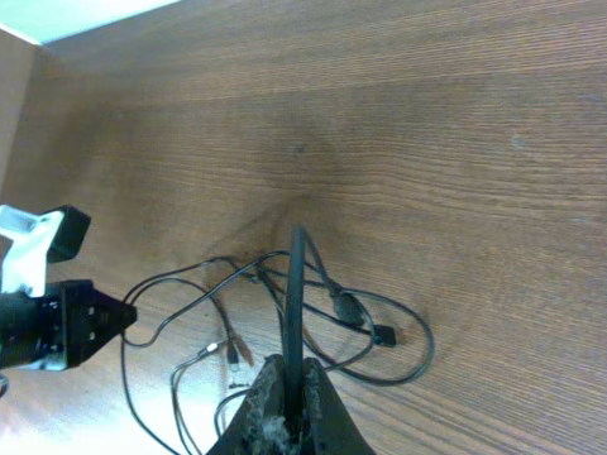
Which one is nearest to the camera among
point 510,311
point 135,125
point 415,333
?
point 510,311

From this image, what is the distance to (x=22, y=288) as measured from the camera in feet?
1.043

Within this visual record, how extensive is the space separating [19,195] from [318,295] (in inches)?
26.73

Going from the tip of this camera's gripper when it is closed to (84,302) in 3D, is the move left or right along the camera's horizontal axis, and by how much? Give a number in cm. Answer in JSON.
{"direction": "left", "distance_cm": 17.4}

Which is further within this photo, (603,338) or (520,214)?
(520,214)

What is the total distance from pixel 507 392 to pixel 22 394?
67.9 cm

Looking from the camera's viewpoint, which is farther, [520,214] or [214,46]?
[214,46]

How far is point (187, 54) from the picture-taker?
20.56 inches

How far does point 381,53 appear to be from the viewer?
0.359 metres

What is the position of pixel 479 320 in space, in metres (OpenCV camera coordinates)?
(0.119, 0.063, 0.279)

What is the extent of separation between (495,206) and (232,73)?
324 millimetres

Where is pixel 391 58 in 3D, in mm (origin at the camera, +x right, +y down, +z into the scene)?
(75, -145, 352)

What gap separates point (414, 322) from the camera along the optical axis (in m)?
0.303

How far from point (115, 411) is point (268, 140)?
365mm

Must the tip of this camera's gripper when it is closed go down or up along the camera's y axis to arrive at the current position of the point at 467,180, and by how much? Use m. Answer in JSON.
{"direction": "up", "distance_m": 0.069}

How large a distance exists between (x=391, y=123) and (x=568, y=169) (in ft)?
0.440

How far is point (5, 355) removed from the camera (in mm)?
281

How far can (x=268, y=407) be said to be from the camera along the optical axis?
6.7 cm

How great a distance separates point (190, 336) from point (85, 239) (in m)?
0.268

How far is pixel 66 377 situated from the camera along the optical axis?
1.822ft

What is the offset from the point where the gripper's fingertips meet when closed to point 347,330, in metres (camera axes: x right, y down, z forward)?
(0.036, 0.049, 0.237)

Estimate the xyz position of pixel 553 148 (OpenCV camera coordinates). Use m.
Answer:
(0.165, -0.052, 0.271)

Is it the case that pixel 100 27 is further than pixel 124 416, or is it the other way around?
pixel 100 27

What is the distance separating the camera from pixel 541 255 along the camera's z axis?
0.264 meters

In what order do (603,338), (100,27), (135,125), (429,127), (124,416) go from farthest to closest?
(100,27) → (135,125) → (124,416) → (429,127) → (603,338)

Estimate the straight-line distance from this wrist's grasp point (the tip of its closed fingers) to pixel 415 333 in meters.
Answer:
0.227

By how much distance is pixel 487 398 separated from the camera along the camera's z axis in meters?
0.268
